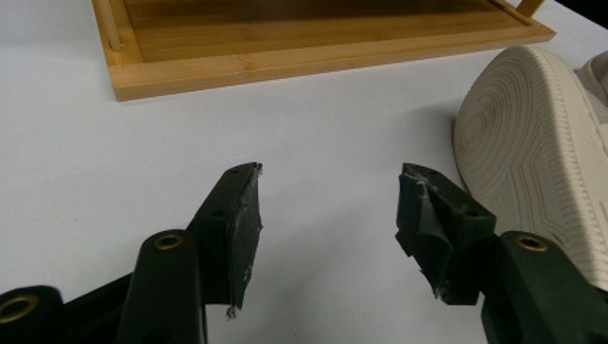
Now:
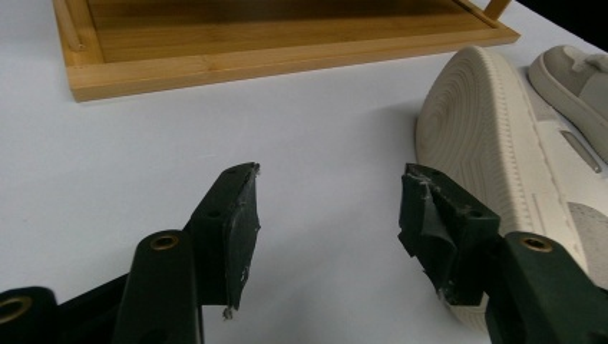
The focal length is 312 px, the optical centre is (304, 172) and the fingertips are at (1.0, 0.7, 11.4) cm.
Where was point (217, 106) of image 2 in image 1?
[252, 106]
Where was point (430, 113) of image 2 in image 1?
[472, 115]
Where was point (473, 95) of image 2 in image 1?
[525, 96]
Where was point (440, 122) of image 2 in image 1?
[485, 124]
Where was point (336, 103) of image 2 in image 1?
[370, 104]
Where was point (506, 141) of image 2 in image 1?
[567, 145]
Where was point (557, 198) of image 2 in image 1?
out of view
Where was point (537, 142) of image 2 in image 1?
[601, 147]
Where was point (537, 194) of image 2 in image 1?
[604, 201]
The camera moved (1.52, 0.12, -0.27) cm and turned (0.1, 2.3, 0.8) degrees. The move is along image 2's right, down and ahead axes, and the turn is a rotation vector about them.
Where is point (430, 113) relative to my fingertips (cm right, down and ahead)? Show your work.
Same point in image 1: (472, 115)
Lens distortion: small
Corrected for the turn = (472, 115) rotated by (-0.1, -2.3, -0.8) degrees = (455, 115)
Shift in x = 455 − 430 = 25 px
Pixels from centre = 455 − 304 = 151 px
Depth = (focal length × move right − pixels from centre × move ahead) / shift = (312 × 1.52 − 151 × (-0.27)) / 25 = (474.24 − (-40.77)) / 25 = 515.01 / 25 = 20.6 cm
Right of the camera = (x − centre x) × depth / focal length = (430 − 304) × 20.6 / 312 = 8.3 cm
Down from the camera = (y − centre y) × depth / focal length = (113 − 172) × 20.6 / 312 = -3.9 cm
From the fingertips = (right, down, depth) − fingertips = (8.3, -3.9, 20.6) − (1.0, 0.7, 11.4) = (7.3, -4.6, 9.2) cm
Between the fingers? no
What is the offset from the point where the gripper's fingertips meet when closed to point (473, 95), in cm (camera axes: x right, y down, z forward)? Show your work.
Same point in image 1: (525, 96)
Lens distortion: small
Corrected for the turn = (525, 96) rotated by (-0.1, -2.3, -0.8) degrees = (506, 96)
Shift in x = 506 − 473 = 33 px
Pixels from centre = 506 − 304 = 202 px
Depth = (focal length × move right − pixels from centre × move ahead) / shift = (312 × 1.52 − 202 × (-0.27)) / 33 = (474.24 − (-54.54)) / 33 = 528.78 / 33 = 16.0 cm
Right of the camera = (x − centre x) × depth / focal length = (473 − 304) × 16.0 / 312 = 8.7 cm
Down from the camera = (y − centre y) × depth / focal length = (95 − 172) × 16.0 / 312 = -3.9 cm
From the fingertips = (right, down, depth) − fingertips = (8.7, -3.9, 16.0) − (1.0, 0.7, 11.4) = (7.7, -4.6, 4.6) cm
Between the fingers? no
